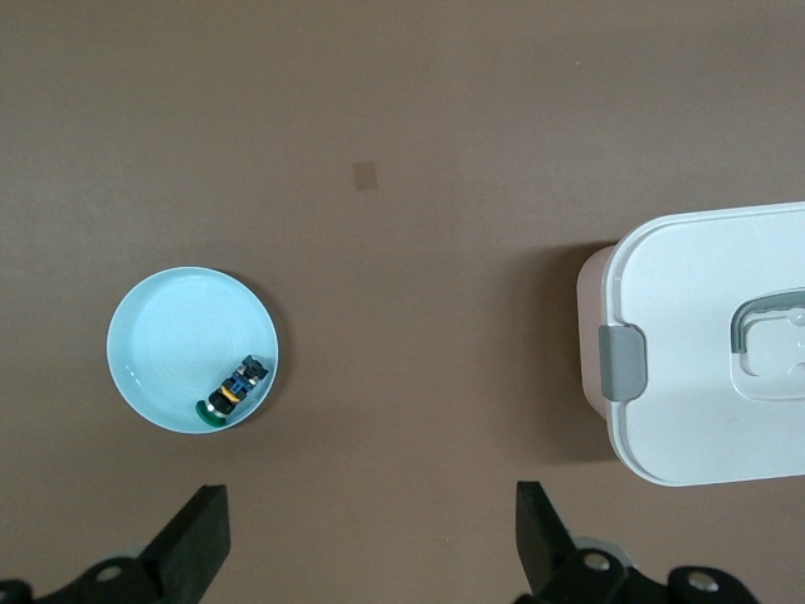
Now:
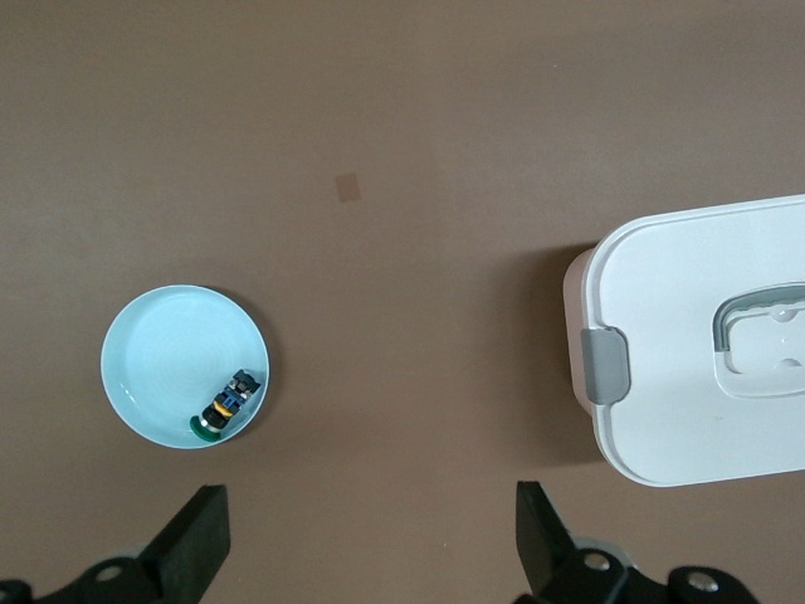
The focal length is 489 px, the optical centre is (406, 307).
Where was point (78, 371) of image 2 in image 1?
[83, 351]
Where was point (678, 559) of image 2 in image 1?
[680, 559]
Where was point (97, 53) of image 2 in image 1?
[115, 28]
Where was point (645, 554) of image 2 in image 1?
[646, 554]
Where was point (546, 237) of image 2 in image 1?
[561, 234]
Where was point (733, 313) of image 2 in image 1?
[751, 316]
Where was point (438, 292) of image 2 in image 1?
[451, 285]
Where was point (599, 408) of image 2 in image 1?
[614, 405]
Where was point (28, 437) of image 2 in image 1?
[29, 416]
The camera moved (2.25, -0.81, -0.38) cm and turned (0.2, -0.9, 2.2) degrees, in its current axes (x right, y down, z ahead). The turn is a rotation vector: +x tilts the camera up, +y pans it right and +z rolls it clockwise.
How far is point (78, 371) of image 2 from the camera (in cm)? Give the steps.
In image 1: (83, 351)
Lens distortion: small
With the camera's turn undone = (83, 351) rotated by (-0.2, 0.9, -2.2) degrees = (96, 364)
Shift in x = 96 - 78 = 18 px
Pixels from centre = 96 - 406 = -310 px
Depth = (focal length * move right - pixels from centre * move ahead) / shift = (489 * 2.25 - (-310) * (-0.38)) / 18 = (1100.25 - 117.8) / 18 = 982.45 / 18 = 54.6 cm
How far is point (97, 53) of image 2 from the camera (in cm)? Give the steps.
In image 1: (115, 28)
Lens distortion: small
With the camera's turn undone = (115, 28) rotated by (-0.2, 0.9, -2.2) degrees = (116, 44)
Shift in x = 116 - 97 = 19 px
Pixels from centre = 116 - 406 = -290 px
Depth = (focal length * move right - pixels from centre * move ahead) / shift = (489 * 2.25 - (-290) * (-0.38)) / 19 = (1100.25 - 110.2) / 19 = 990.05 / 19 = 52.1 cm
